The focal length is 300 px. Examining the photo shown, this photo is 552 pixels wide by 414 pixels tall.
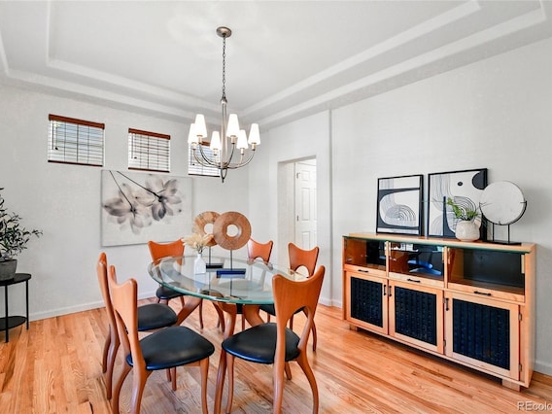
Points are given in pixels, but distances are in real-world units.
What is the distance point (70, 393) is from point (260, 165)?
3.90 meters

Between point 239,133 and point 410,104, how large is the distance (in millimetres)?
1942

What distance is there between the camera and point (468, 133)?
2.83 metres

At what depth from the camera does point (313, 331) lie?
8.65ft

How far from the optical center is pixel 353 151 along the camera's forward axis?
381 centimetres

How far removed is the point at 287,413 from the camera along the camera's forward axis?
6.26ft

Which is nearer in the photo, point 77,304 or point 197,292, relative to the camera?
point 197,292

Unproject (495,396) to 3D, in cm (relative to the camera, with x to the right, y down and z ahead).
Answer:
(153, 133, 213)

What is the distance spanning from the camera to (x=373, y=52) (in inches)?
112

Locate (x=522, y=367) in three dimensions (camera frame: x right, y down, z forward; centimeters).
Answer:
(174, 114, 216)

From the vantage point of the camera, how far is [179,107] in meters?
4.21

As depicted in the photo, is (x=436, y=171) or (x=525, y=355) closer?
(x=525, y=355)

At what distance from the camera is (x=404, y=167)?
3307 mm

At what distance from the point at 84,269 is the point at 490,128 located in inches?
185

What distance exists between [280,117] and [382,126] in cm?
154

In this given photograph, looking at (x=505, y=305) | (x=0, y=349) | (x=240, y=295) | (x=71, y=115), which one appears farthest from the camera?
(x=71, y=115)

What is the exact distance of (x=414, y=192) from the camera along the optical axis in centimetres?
318

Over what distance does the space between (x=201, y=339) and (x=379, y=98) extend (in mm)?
3172

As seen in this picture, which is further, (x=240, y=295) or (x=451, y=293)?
(x=451, y=293)

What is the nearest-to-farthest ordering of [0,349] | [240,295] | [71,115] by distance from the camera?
[240,295] < [0,349] < [71,115]

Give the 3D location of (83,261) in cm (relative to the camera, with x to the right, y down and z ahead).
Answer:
(-244, 69, 372)

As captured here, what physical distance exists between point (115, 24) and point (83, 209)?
2.28 metres

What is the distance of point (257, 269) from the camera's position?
2700 mm
